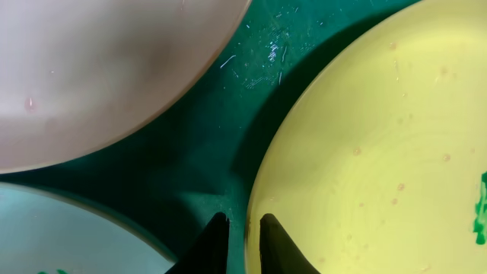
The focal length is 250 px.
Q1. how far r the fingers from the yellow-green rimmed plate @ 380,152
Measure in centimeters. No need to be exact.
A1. approx 7 centimeters

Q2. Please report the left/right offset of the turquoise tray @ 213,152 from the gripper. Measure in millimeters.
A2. Probably 13 millimeters left.

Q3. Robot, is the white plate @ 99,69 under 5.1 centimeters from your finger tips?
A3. No

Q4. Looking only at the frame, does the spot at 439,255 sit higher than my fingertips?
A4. No.

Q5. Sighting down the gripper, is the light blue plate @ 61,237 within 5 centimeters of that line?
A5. No

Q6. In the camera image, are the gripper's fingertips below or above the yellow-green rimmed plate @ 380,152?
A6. In the camera image, the gripper's fingertips are below the yellow-green rimmed plate @ 380,152.

